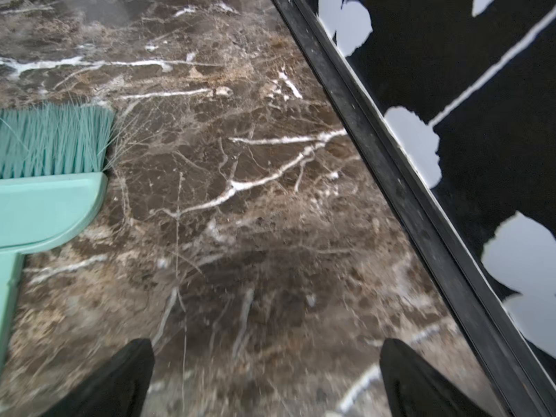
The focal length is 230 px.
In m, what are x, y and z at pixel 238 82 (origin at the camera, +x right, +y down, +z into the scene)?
(-0.043, -0.124, 0.247)

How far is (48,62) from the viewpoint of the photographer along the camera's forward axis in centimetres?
21.6

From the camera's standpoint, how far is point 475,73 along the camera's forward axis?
22.8 centimetres

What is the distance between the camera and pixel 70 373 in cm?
13.2

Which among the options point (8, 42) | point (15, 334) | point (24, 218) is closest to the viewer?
point (15, 334)

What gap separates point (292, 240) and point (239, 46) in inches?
8.64

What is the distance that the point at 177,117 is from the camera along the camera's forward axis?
217 mm

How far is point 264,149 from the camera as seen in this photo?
0.220m

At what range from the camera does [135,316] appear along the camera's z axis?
15.0 centimetres

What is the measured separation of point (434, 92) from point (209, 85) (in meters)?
0.239

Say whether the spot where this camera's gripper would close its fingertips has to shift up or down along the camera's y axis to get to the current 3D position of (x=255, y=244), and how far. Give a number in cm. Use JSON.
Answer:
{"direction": "up", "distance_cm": 2.6}

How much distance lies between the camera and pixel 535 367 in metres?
0.221

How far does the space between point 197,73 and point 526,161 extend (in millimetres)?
309

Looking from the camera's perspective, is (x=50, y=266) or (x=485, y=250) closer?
(x=50, y=266)

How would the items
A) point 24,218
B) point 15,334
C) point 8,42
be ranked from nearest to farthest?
1. point 15,334
2. point 24,218
3. point 8,42

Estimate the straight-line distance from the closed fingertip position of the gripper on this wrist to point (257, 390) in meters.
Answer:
0.078

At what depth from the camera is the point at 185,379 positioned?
142mm

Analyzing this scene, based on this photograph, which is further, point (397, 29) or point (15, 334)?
point (397, 29)

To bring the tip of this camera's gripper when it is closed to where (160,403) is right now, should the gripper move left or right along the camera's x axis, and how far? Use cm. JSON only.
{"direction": "left", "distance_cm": 6.6}

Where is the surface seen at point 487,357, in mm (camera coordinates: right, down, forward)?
(166, 110, 194)

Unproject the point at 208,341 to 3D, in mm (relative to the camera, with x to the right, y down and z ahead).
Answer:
(-47, 83, 152)

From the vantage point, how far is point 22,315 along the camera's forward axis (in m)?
0.139

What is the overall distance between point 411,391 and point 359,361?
3.96 inches

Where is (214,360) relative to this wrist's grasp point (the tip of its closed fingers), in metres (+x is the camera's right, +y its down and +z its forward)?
(-0.037, 0.040, 0.055)

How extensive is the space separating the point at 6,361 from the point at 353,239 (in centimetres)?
24.7

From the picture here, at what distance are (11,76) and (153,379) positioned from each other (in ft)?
0.923

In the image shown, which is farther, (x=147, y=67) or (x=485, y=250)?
(x=485, y=250)
